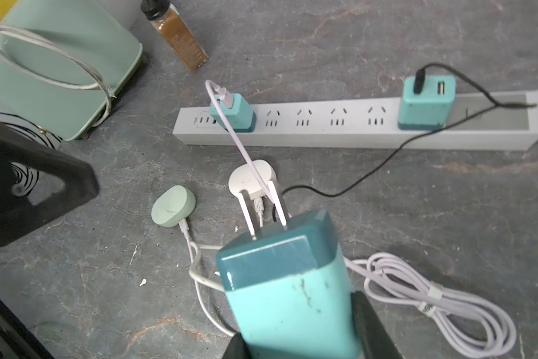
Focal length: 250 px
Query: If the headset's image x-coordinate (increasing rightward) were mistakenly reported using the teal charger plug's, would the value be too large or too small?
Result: too large
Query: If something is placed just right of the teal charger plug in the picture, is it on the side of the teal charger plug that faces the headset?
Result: no
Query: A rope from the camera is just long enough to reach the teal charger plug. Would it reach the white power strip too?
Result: no
